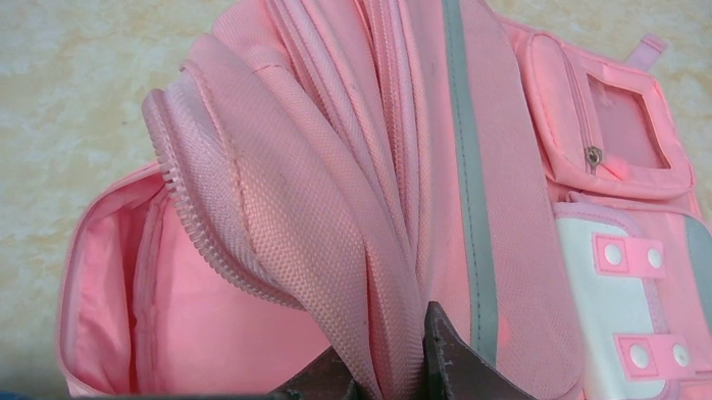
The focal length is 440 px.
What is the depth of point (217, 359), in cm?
29.8
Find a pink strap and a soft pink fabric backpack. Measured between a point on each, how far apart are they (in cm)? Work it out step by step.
Pink strap: pixel (653, 45), depth ≈ 49.2 cm
Soft pink fabric backpack: pixel (415, 158), depth ≈ 13.1 cm
Difference across the image ≈ 33.4 cm
Depth difference = 49.2 − 13.1 = 36.1 cm
Distance = √(difference across the image² + depth difference²) = √(33.4² + 36.1²) = 49.2 cm
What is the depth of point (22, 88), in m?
0.43
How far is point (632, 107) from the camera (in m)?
0.34
